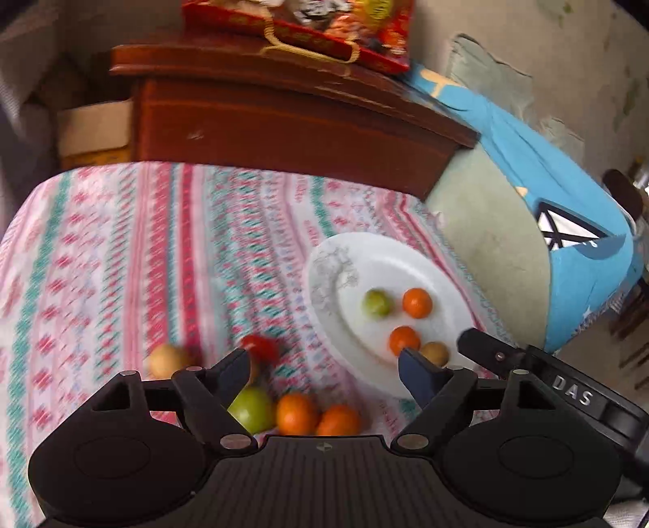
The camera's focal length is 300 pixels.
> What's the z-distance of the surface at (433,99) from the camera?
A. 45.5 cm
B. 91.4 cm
A. 45.5 cm
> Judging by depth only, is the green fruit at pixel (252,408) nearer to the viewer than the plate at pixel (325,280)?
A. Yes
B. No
A. Yes
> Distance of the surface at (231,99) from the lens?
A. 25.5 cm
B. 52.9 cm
A. 25.5 cm
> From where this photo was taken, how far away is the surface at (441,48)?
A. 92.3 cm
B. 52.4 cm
B. 52.4 cm
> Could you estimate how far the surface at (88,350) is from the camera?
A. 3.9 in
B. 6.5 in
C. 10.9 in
B. 6.5 in
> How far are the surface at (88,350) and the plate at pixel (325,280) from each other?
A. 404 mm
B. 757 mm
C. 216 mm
C. 216 mm
